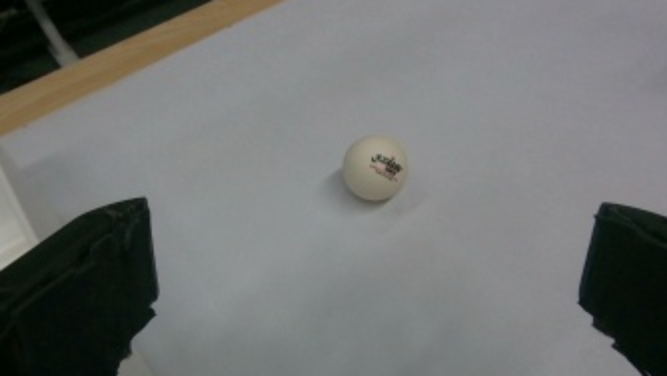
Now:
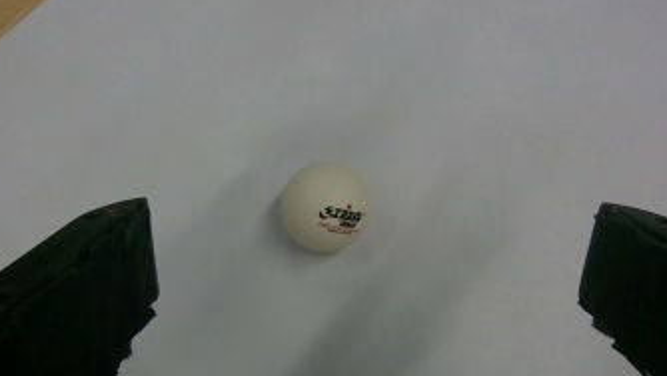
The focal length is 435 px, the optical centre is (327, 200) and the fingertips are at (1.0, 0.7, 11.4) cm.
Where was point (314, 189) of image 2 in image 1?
[367, 147]
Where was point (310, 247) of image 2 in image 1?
[360, 194]
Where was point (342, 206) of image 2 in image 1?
[388, 156]
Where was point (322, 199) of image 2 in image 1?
[374, 150]
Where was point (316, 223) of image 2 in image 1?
[367, 165]
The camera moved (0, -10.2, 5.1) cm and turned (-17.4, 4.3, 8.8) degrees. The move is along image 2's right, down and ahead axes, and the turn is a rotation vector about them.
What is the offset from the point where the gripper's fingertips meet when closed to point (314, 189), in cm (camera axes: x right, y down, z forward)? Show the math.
Same point in image 1: (367, 147)
Lens distortion: small
With the camera's turn undone = (367, 147) rotated by (17.4, -4.3, -8.8) degrees = (316, 0)
Shift in y = 0 − 189 = -189 px
Pixels from centre = 0 − 200 = -200 px
Depth = (focal length × move down − pixels from centre × move ahead) ÷ shift = (435 × (-10.2) − (-200) × 5.1) ÷ (-189) = (-4437 − (-1020)) ÷ (-189) = -3417 ÷ (-189) = 18.1 cm
Right of the camera = (x − centre x) × depth ÷ focal length = (314 − 327) × 18.1 ÷ 435 = -0.5 cm
Down from the camera = (y − centre y) × depth ÷ focal length = (189 − 200) × 18.1 ÷ 435 = -0.5 cm
Offset = (right, down, depth) − fingertips = (-0.5, -0.5, 18.1) − (1.0, 0.7, 11.4) = (-1.5, -1.2, 6.7) cm
Between the fingers? no
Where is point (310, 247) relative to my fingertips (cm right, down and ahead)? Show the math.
Same point in image 1: (360, 194)
Lens distortion: small
With the camera's turn undone = (360, 194) rotated by (17.4, -4.3, -8.8) degrees = (316, 55)
Shift in y = 55 − 247 = -192 px
Pixels from centre = 55 − 200 = -145 px
Depth = (focal length × move down − pixels from centre × move ahead) ÷ shift = (435 × (-10.2) − (-145) × 5.1) ÷ (-192) = (-4437 − (-739.5)) ÷ (-192) = -3697.5 ÷ (-192) = 19.3 cm
Right of the camera = (x − centre x) × depth ÷ focal length = (310 − 327) × 19.3 ÷ 435 = -0.8 cm
Down from the camera = (y − centre y) × depth ÷ focal length = (247 − 200) × 19.3 ÷ 435 = 2.1 cm
Offset = (right, down, depth) − fingertips = (-0.8, 2.1, 19.3) − (1.0, 0.7, 11.4) = (-1.8, 1.4, 7.9) cm
Between the fingers? no
